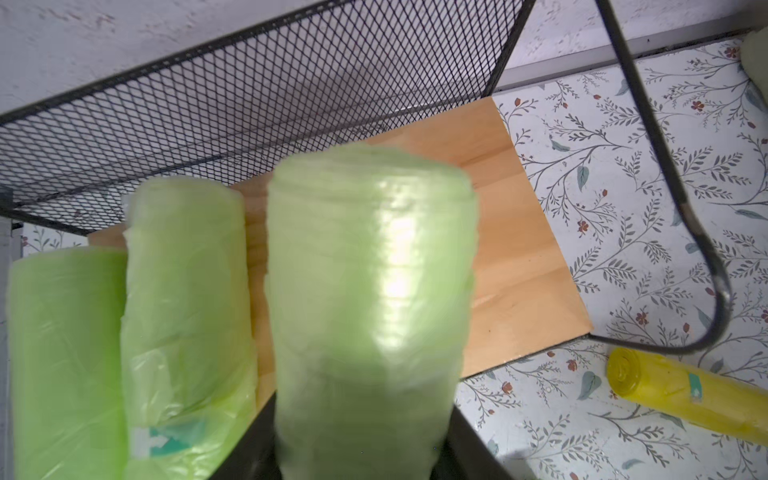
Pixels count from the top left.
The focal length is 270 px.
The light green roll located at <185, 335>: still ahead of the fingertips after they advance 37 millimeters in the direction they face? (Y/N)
N

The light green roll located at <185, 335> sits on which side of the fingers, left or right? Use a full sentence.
Relative to the end effector, the light green roll located at <185, 335> falls on the left.

